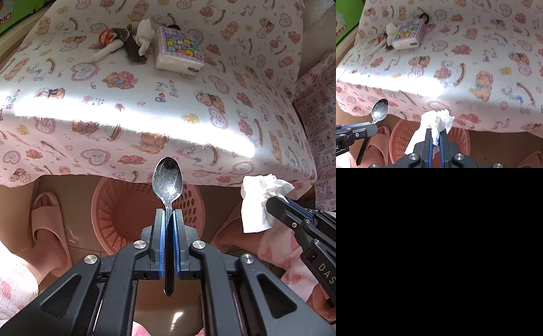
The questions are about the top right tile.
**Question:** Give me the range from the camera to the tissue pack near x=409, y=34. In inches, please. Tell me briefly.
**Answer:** Roughly 8.6 in.

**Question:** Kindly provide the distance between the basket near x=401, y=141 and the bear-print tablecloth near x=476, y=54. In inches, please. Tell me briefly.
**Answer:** Around 14.0 in.

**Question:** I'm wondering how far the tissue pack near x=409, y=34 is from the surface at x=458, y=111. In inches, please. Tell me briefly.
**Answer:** Somewhere around 6.5 in.

